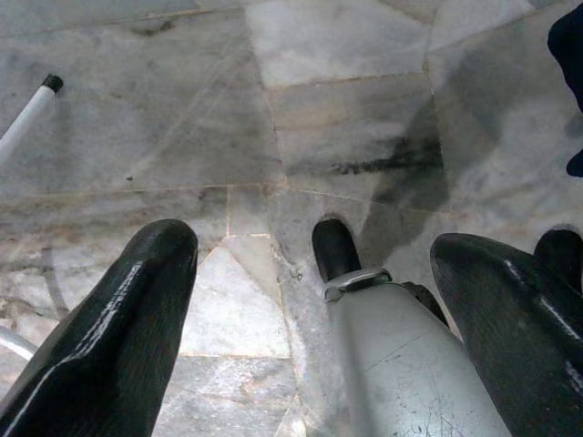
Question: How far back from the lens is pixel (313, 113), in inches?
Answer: 25.2 inches

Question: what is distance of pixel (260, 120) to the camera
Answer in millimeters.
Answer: 647 millimeters

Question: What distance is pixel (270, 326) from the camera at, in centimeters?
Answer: 66.5 centimeters

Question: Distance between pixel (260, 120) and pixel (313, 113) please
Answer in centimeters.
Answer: 9.3 centimeters

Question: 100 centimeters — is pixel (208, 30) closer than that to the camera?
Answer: yes

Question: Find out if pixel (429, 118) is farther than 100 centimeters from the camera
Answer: no

